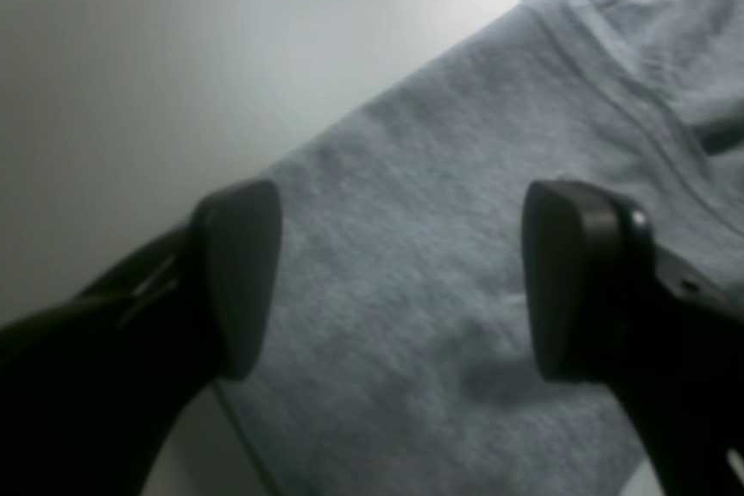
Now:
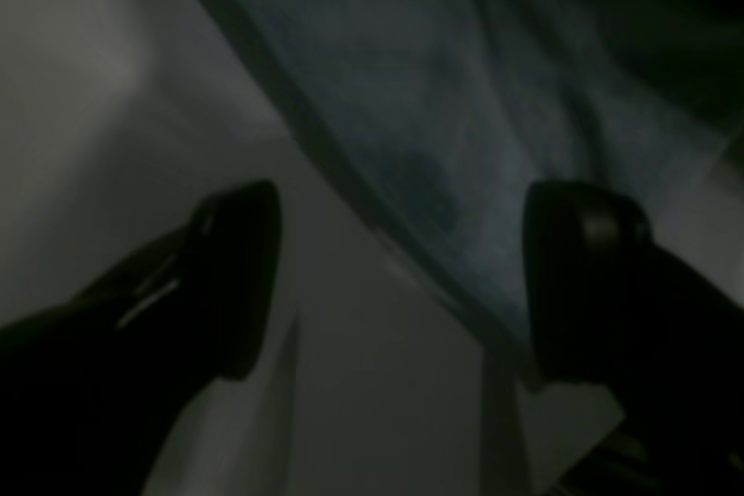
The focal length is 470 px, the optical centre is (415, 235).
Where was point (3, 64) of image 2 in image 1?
hidden
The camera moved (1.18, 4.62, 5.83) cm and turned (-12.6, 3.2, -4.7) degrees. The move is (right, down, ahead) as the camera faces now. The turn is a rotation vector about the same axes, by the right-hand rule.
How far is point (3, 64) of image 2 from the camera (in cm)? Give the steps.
Match in image 1: hidden, so can't triangulate
Depth ~ 13.3 cm
